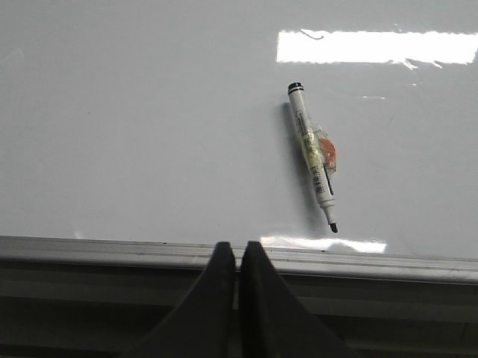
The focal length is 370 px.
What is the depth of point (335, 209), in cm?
32.9
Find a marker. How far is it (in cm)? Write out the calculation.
Location: (309, 132)
Edges: (297, 82), (334, 203)
Size in the image = sqrt((334 - 297)^2 + (203 - 82)^2) = 127 px
Actual size: about 11.4 cm
Depth = focal length * actual size / size in the image = 370 * 11.4 / 127 = 33.2 cm
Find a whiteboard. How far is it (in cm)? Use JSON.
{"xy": [146, 127], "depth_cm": 34.7}
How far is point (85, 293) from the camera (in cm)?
32.0
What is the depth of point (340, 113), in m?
0.352
